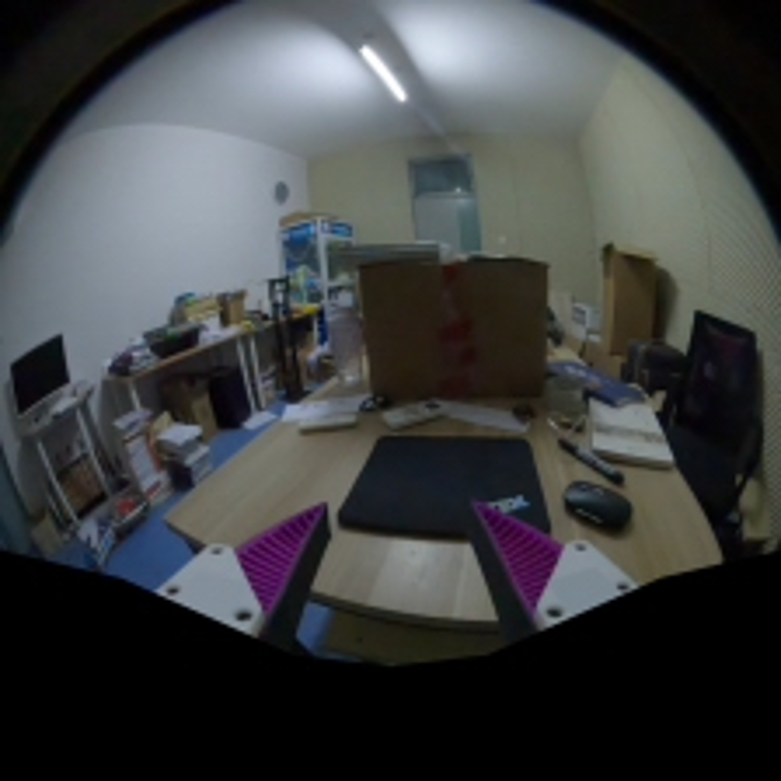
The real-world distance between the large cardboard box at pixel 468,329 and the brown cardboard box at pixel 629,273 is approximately 182.0 cm.
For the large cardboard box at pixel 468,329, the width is 28.2 cm.
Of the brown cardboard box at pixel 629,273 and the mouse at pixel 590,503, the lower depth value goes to the mouse.
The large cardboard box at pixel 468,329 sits 62.0 cm from the camera.
